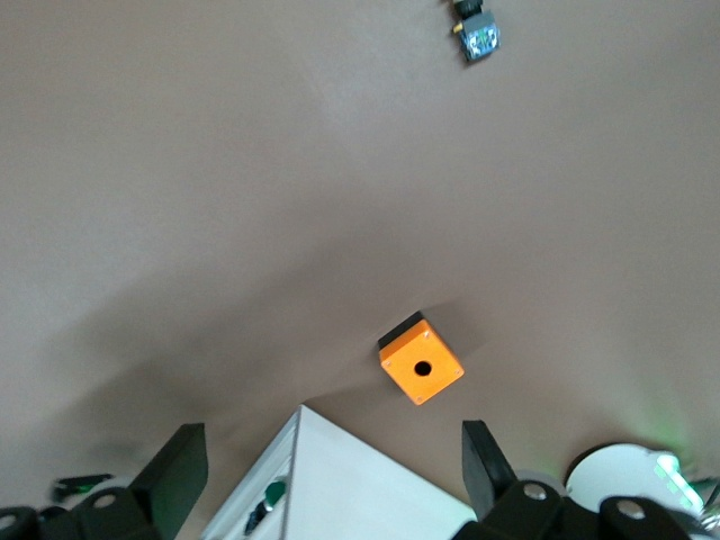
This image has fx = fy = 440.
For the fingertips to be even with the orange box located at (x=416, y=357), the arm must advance 353 mm.
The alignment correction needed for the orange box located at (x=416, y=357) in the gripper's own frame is 79 mm right and 85 mm down.
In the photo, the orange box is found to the right of the gripper.
